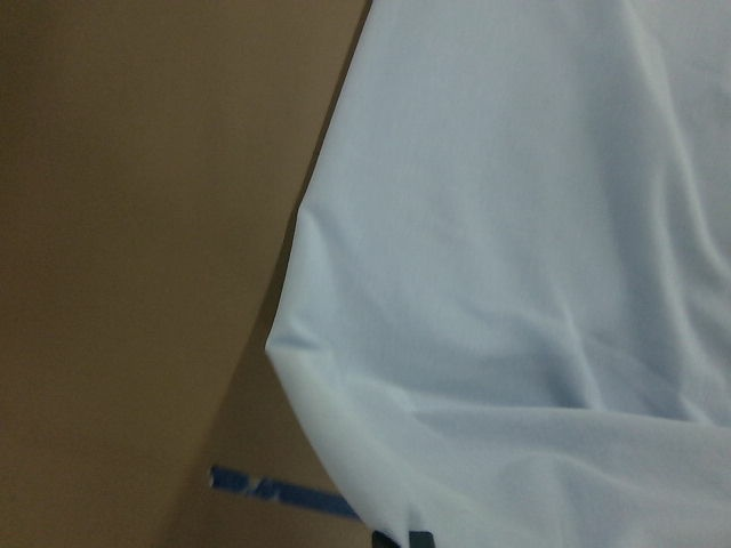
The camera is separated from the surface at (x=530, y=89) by 28.9 centimetres.
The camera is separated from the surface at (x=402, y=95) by 27.3 centimetres.
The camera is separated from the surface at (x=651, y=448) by 29.7 centimetres.
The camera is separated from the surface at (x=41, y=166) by 24.1 centimetres.
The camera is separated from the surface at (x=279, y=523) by 26.2 centimetres.
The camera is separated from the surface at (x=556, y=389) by 29.0 centimetres.
